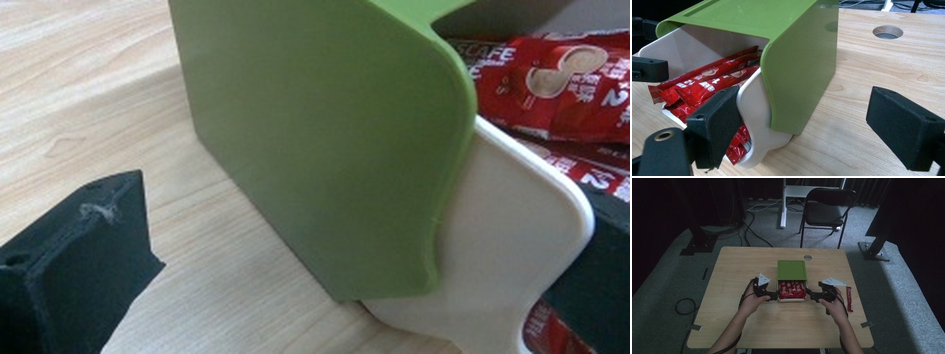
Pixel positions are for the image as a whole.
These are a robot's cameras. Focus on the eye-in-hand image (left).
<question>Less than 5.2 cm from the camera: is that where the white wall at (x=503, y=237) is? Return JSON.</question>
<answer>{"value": false}</answer>
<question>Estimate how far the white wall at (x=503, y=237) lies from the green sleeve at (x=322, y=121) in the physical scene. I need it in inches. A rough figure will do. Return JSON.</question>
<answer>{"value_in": 2}</answer>
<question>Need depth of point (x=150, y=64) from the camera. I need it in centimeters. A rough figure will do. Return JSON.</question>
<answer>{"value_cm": 27}</answer>
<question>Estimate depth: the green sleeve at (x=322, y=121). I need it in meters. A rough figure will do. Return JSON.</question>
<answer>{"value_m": 0.12}</answer>
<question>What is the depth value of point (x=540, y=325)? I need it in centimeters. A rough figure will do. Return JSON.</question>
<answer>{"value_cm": 10}</answer>
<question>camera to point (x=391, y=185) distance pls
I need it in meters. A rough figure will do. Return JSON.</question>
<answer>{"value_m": 0.11}</answer>
